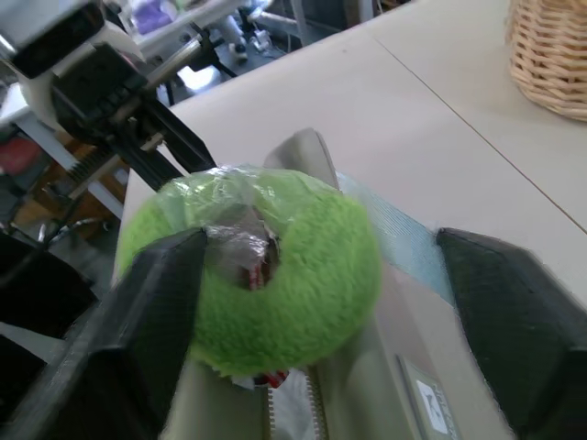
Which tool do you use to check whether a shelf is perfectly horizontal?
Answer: A spirit level
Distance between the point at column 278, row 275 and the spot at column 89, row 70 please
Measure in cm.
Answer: The distance is about 13.8 cm.
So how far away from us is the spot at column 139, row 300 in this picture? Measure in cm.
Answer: I'd estimate 6.4 cm.
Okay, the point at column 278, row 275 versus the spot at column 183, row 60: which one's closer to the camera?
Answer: That would be the point at column 278, row 275.
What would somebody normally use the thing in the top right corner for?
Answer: Holding or storing things
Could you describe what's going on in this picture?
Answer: A fuzzy, bright green object partly covered in clear plastic is seen up close, with blurry dark gripper fingers on either side. It is above a pale tabletop, and another mechanical gripper with dark fingers reaches in from the upper left. The background on the left is a cluttered room.
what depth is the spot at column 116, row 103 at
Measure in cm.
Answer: Maybe 16.7 cm.
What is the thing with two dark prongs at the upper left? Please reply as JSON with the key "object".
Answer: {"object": "robotic gripper"}
